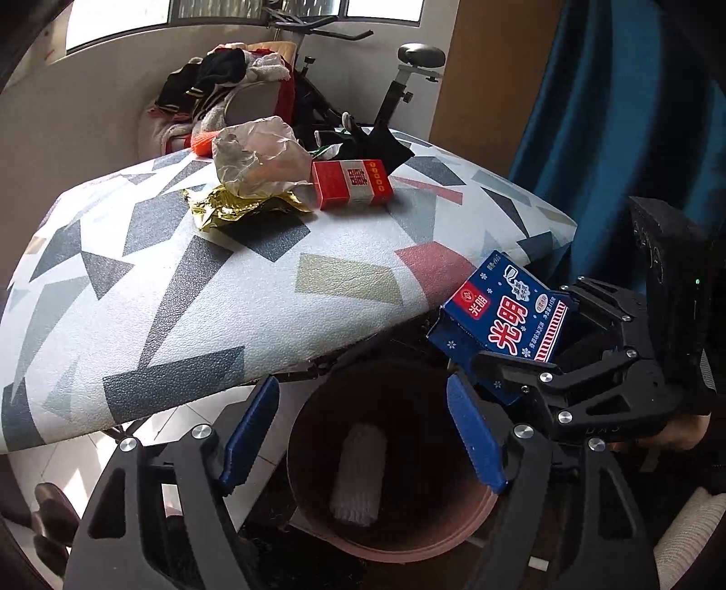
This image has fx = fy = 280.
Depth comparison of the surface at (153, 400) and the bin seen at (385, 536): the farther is the bin seen at (385, 536).
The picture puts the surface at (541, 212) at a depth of 41.6 cm.
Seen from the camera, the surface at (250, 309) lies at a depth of 19.6 cm.
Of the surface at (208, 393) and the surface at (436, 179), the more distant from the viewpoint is the surface at (436, 179).
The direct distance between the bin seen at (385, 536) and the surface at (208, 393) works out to 30.3 cm.
